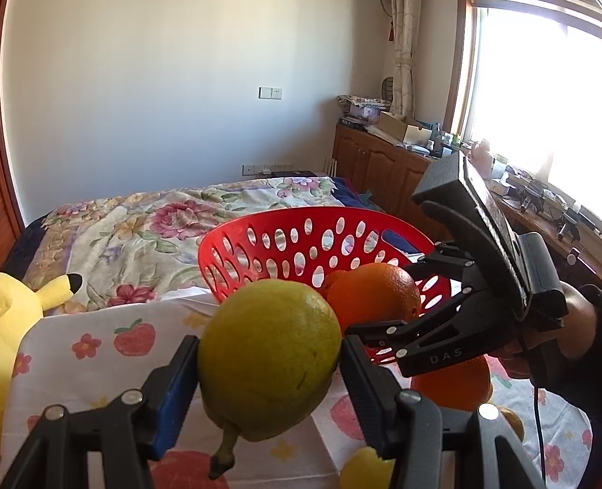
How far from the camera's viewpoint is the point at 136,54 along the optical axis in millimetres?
1262

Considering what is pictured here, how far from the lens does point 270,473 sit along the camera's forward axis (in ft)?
0.54

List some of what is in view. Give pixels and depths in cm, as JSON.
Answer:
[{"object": "green-yellow pear", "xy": [268, 359], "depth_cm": 8.6}, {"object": "floral bedspread", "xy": [164, 225], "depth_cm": 95.8}, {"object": "yellow fruit", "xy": [365, 480], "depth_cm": 13.5}, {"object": "basket", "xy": [275, 239], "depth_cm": 34.7}, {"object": "fruit-print cloth", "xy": [91, 344], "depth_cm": 22.7}, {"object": "orange", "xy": [372, 292], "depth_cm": 22.6}]

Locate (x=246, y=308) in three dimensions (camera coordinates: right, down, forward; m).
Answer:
(-0.020, 0.023, 0.100)

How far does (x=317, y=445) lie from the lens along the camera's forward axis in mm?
191

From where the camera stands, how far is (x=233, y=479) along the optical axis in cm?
15.4

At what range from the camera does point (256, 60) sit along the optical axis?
1646 mm

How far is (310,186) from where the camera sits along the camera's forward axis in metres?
1.40

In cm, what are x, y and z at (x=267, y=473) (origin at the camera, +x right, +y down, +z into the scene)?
(-2.1, 17.5, 16.4)

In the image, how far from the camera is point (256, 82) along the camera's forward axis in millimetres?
1741

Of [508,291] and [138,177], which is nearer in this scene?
[508,291]

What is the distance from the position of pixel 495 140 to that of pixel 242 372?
211.8cm

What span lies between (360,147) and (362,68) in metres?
0.74

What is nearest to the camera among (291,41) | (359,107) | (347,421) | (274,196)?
(347,421)

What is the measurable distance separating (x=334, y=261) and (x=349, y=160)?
194.2 cm

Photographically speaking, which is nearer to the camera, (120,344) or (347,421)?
(347,421)

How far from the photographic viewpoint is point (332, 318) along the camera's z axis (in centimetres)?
10.9

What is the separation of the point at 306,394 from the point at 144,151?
6.616ft
